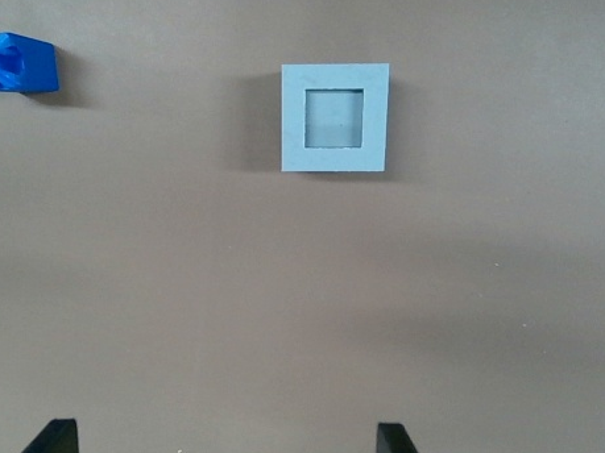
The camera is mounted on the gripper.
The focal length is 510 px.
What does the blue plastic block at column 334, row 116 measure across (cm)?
about 8.8cm

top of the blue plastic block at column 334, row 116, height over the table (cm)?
about 7.9cm

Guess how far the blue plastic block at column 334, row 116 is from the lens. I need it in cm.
about 43.8cm

